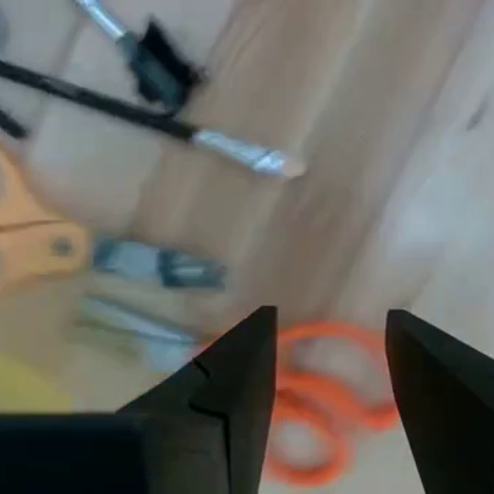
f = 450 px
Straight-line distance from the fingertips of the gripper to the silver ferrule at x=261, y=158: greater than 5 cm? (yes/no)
yes

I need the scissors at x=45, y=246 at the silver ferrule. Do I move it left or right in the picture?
right

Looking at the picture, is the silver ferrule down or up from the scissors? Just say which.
up

